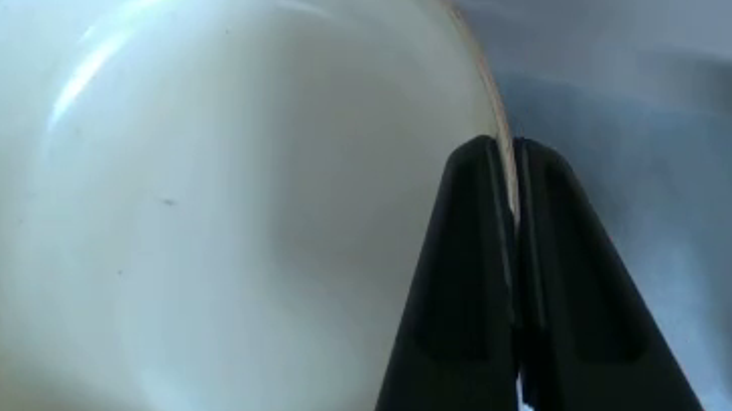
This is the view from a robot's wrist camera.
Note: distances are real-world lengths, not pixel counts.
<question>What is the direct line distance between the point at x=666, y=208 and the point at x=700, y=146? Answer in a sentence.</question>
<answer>Measured point to point, the point at x=666, y=208 and the point at x=700, y=146 are 9.6 cm apart.</answer>
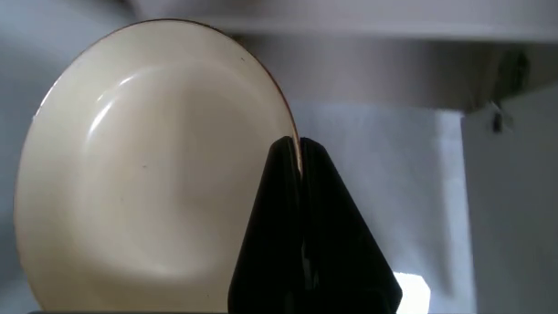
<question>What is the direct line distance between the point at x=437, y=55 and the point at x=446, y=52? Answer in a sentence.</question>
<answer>Measured point to point, the point at x=437, y=55 and the point at x=446, y=52 are 1.3 cm apart.</answer>
